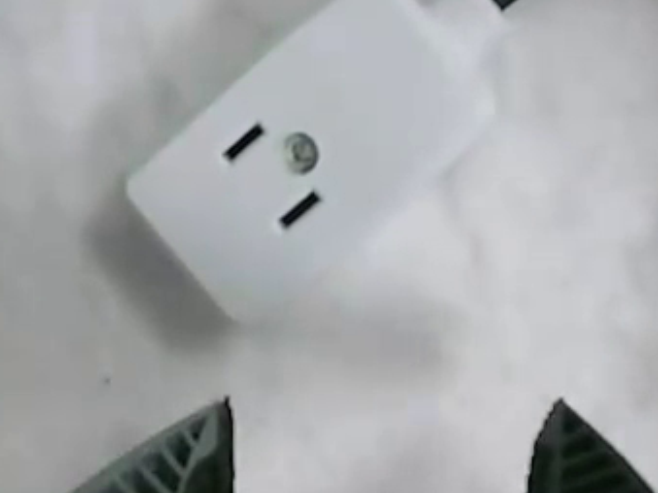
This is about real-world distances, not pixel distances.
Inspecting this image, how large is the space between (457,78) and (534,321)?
4.0cm

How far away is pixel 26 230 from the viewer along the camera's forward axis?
0.13 metres

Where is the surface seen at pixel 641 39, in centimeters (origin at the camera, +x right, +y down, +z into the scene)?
(4.1, -2.7, 12.1)

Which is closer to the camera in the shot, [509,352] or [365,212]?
[365,212]

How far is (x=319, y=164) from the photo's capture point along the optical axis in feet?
0.35

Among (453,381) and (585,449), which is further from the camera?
(453,381)

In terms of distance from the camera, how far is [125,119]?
0.12 meters

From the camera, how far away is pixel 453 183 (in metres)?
0.12

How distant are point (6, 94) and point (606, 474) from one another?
9.3cm

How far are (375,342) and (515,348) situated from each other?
20mm

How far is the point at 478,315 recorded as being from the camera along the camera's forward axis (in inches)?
5.03

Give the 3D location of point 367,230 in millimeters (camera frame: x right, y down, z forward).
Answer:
(5, -2, 109)

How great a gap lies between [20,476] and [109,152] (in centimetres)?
5.3

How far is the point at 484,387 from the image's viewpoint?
13.0 cm

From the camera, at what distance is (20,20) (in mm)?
122

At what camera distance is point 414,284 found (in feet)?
0.42

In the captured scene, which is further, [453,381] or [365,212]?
[453,381]

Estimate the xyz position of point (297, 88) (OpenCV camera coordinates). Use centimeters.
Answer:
(-0.4, -1.9, 10.6)

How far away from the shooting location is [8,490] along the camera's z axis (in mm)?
134

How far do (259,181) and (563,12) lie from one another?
4.7cm

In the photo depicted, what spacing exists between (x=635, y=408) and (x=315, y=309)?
0.157ft
